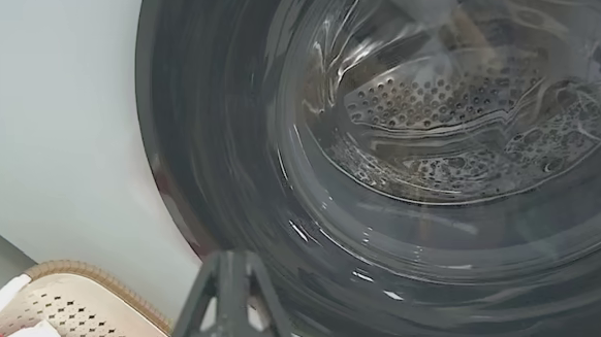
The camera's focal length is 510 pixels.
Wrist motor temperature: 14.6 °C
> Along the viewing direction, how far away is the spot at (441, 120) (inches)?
17.0
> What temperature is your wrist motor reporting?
14.6 °C
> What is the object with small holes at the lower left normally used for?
It is a basket, normally used for holding or carrying things such as laundry.
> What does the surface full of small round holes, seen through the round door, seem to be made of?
Shiny metal, probably steel
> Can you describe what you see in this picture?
A close view of the round, dark-rimmed door of what looks like a front-loading washing machine, with a light-coloured basket at the lower left.
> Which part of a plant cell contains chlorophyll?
The chloroplasts
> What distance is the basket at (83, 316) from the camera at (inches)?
17.5
